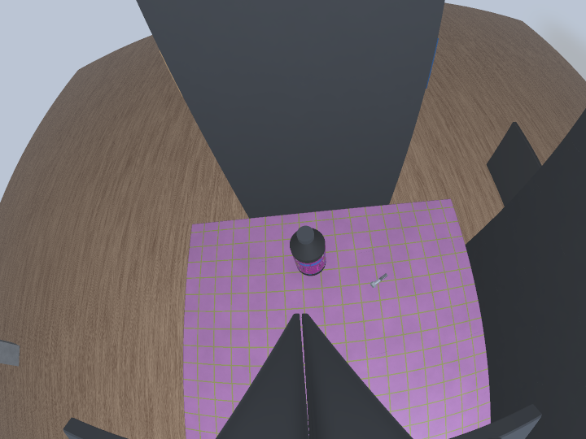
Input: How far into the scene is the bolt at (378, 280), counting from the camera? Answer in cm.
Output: Maybe 55.7 centimeters.
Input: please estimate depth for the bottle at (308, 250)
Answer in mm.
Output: That's 484 millimeters.
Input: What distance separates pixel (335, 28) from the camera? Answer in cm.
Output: Roughly 53.2 centimeters.
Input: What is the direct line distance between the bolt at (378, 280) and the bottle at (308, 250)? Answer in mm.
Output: They're about 187 millimeters apart.
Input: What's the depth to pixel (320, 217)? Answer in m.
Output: Close to 0.654 meters.
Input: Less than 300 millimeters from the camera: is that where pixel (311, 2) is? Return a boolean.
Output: false
